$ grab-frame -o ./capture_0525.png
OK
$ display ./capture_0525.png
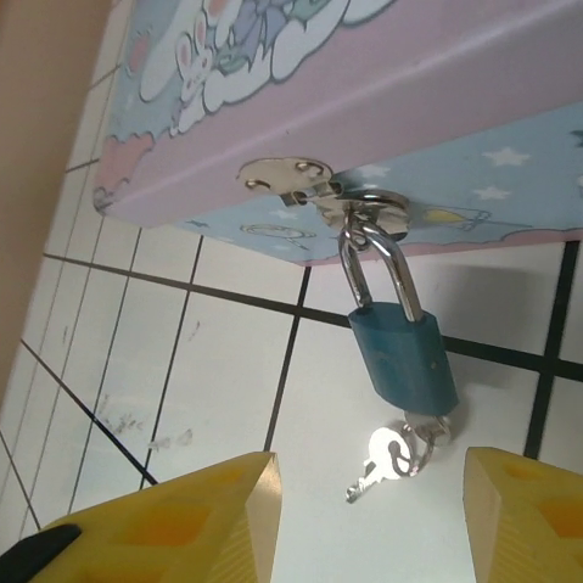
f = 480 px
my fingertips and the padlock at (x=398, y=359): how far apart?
Approximately 1.0 in.

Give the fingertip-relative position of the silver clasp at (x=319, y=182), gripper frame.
The move is 0.4 in to the left, 2.0 in up and 0.8 in forward.

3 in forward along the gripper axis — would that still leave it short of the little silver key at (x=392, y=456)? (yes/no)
no

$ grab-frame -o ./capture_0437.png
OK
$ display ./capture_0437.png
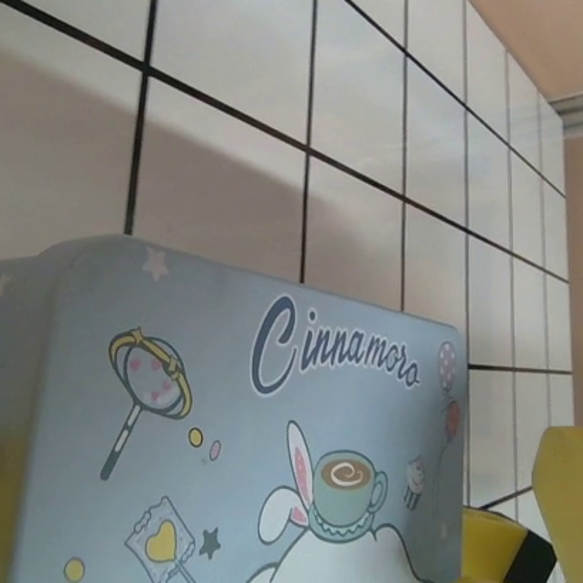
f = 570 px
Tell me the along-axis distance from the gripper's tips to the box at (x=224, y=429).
Roughly 0.8 in ahead of the tips.

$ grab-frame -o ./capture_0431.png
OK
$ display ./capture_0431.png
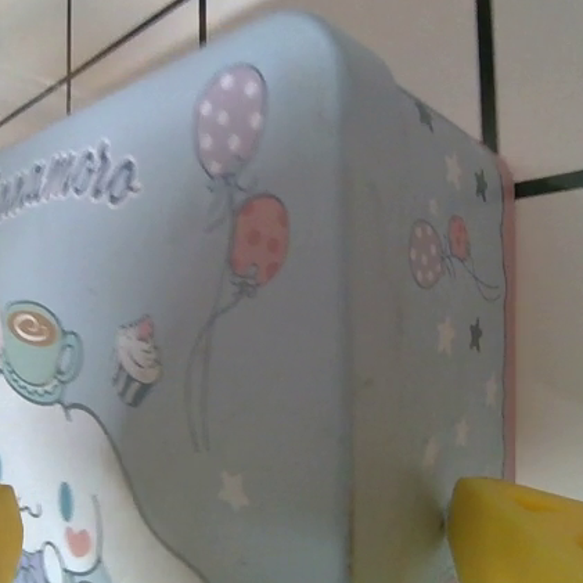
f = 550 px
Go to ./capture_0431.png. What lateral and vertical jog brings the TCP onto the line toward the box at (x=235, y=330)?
Correction is 0.0 in to the right and 1.3 in up.

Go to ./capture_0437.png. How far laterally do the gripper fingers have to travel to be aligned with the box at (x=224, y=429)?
Something like 0.3 in to the left.

